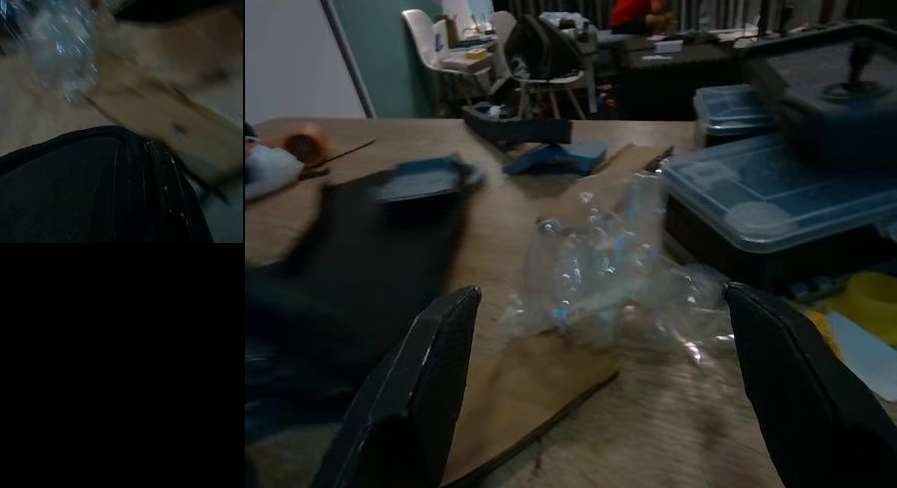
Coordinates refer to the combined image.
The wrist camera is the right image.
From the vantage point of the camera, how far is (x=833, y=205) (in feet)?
0.55

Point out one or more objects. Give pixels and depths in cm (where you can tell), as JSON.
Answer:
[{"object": "cases", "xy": [775, 203], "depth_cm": 17.6}, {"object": "crumpled plastic wrap", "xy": [601, 270]}]

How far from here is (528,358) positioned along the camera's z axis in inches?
7.04

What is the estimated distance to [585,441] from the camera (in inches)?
5.59

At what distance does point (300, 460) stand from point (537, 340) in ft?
0.32

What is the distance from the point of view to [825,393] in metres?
0.07

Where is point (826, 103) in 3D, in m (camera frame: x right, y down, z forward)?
(0.110, -0.056, 0.174)

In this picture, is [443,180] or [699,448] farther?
[443,180]

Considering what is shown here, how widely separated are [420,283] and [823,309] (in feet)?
0.67

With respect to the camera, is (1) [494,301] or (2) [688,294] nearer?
(2) [688,294]

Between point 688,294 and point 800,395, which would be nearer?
point 800,395

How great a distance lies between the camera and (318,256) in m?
0.28

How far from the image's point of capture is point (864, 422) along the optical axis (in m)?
0.06

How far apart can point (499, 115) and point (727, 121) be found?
25.9 centimetres

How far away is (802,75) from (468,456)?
0.26 metres

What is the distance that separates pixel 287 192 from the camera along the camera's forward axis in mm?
390

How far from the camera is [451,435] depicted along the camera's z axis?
0.264 ft

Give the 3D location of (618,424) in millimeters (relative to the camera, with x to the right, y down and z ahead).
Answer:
(18, 68, 147)
